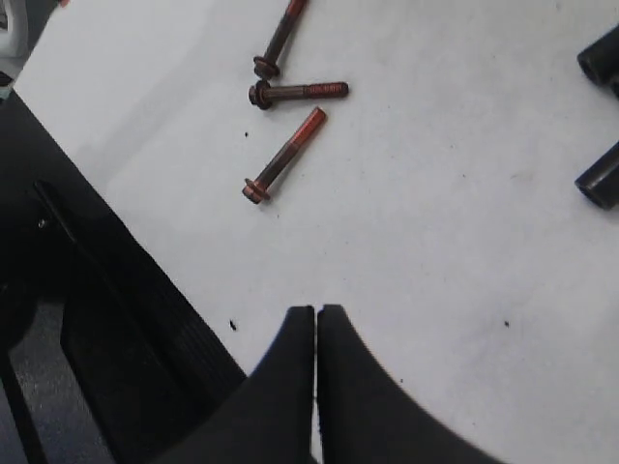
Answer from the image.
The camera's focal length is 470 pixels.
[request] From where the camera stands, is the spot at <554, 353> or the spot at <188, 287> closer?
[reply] The spot at <554, 353>.
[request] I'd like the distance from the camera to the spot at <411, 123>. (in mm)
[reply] 270 millimeters.
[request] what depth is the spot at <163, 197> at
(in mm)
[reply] 378 millimeters.
